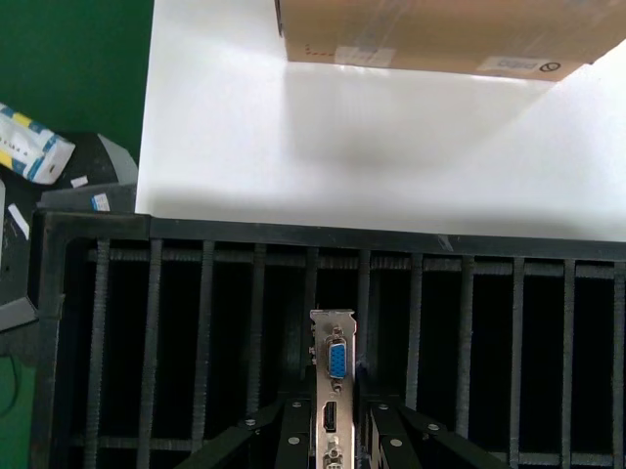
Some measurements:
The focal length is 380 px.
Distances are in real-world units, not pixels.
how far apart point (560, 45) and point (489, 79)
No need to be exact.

About 8 cm.

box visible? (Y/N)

Y.

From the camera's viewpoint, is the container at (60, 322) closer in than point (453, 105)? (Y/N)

Y.

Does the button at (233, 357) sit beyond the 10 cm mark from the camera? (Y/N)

Not in view.

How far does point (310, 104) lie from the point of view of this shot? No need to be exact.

About 41 cm.

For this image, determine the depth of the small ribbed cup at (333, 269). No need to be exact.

No small ribbed cup in view.

